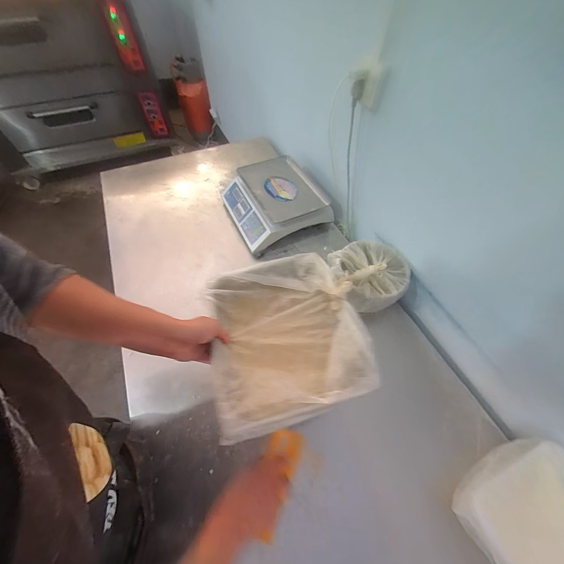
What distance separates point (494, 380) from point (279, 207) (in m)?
0.765

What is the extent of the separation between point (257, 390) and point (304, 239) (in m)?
0.620

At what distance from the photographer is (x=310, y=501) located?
1.722 ft

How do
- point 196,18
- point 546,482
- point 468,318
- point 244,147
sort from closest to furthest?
point 546,482 → point 468,318 → point 244,147 → point 196,18

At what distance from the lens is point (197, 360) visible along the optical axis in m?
0.466

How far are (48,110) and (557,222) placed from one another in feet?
10.320

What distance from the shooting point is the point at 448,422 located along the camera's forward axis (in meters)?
0.610

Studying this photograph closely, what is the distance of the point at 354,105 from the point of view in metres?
0.701

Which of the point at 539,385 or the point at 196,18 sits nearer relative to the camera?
the point at 539,385

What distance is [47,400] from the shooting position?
0.762 feet

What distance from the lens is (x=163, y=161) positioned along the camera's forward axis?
1.223 meters

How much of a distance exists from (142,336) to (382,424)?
608 mm

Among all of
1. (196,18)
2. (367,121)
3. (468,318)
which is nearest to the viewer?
(367,121)

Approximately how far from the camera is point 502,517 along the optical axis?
454mm

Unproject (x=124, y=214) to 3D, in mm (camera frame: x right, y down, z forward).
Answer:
(-644, -278, 1012)

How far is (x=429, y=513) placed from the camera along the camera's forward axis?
0.514m

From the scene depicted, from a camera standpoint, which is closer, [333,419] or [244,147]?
[333,419]

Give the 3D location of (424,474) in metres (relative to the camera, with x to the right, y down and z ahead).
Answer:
(0.323, 0.438, 0.560)

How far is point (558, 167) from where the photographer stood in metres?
0.675

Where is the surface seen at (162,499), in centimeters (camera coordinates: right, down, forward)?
(-25.8, 46.8, 53.1)

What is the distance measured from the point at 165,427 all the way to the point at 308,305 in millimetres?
463

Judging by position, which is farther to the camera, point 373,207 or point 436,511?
point 373,207

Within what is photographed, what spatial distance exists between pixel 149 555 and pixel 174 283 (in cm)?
61.7
